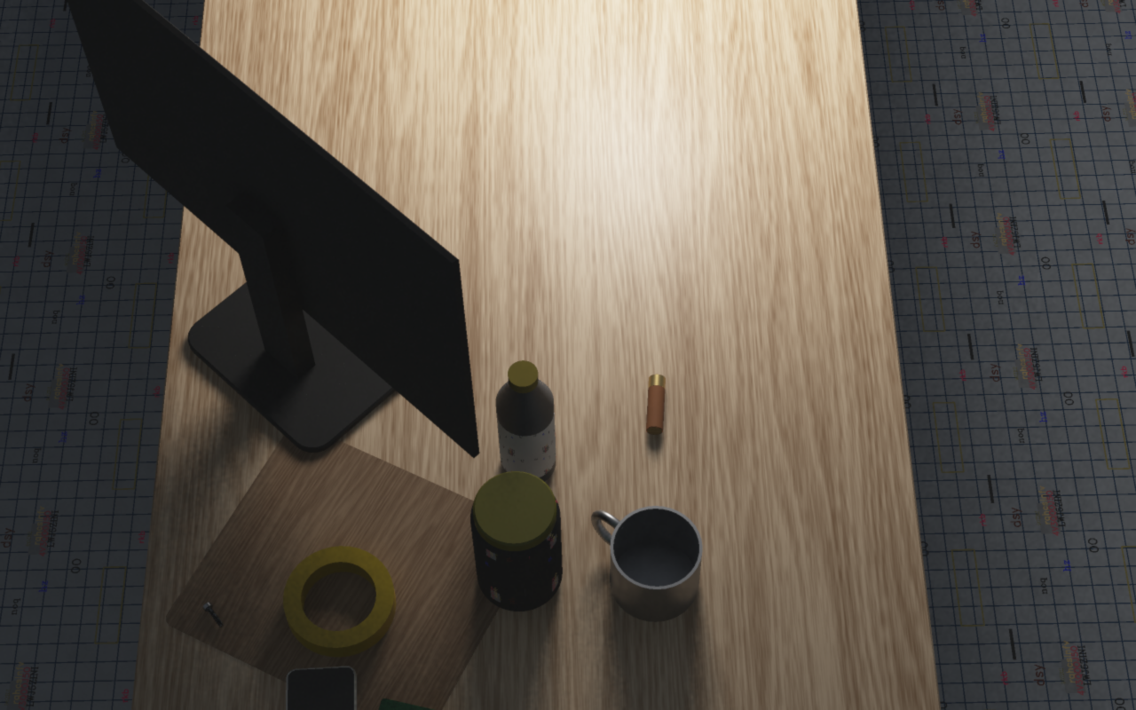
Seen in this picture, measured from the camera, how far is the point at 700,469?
2120 mm

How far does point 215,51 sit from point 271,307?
19.25 inches

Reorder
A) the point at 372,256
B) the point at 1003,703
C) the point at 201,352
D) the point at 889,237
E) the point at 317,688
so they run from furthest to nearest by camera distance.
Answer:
the point at 889,237, the point at 1003,703, the point at 201,352, the point at 317,688, the point at 372,256

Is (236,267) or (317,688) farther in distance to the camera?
(236,267)

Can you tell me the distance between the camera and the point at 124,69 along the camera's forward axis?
2005 millimetres

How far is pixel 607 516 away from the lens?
79.34 inches

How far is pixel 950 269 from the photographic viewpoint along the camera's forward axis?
10.472 ft

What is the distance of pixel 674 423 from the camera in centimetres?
214.9

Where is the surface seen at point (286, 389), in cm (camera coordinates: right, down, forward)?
(-30.4, 3.7, 216.5)

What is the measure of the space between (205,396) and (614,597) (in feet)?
1.646

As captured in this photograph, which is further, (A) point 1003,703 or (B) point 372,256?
(A) point 1003,703

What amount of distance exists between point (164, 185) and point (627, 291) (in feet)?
1.699

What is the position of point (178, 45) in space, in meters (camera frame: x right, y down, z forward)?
(-0.357, -0.284, 1.843)

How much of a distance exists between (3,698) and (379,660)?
40.96 inches

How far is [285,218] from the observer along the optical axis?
1.941 meters

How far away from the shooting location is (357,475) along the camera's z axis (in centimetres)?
212.1

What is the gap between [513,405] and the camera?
199.2 cm
